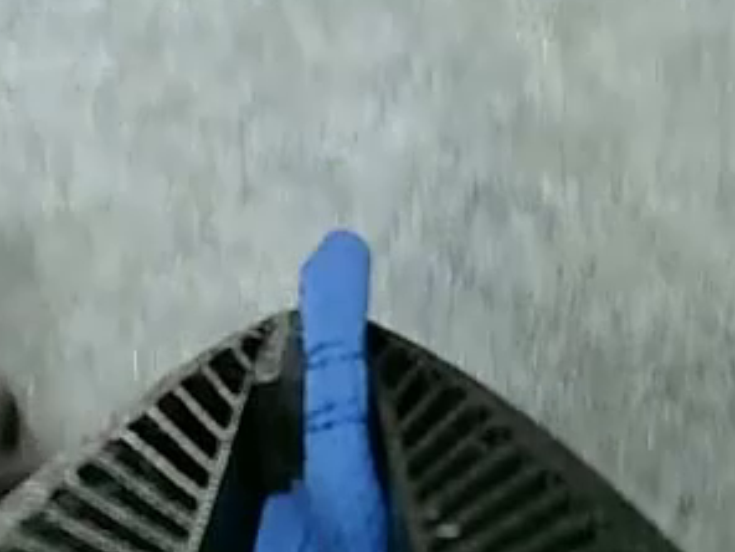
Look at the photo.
Pixel x=202, y=217 has a depth from the camera of 24cm.
Pixel x=252, y=458 has a depth from the camera of 11cm.
Pixel x=177, y=262 has a depth from the camera of 23cm.
